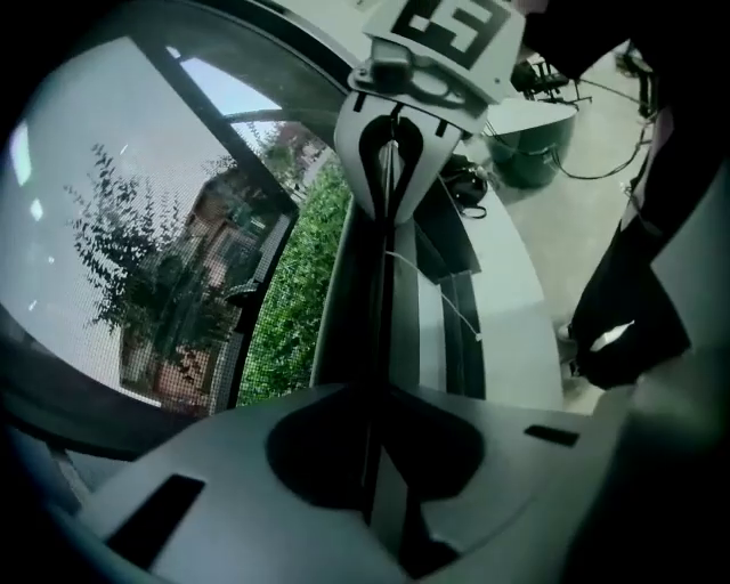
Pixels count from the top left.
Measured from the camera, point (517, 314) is 58.2 centimetres away.
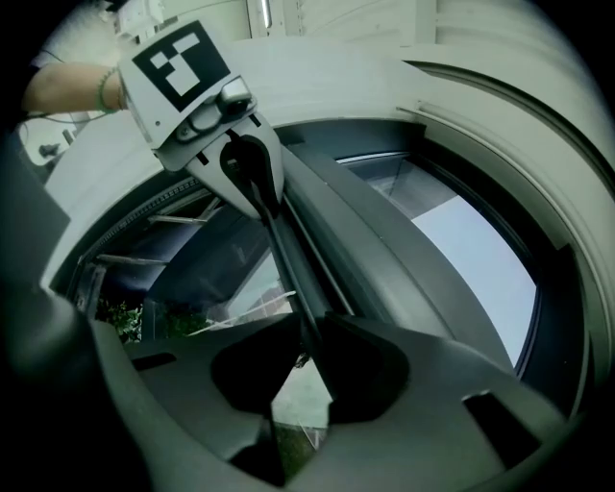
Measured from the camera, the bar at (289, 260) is 12.5 centimetres away.
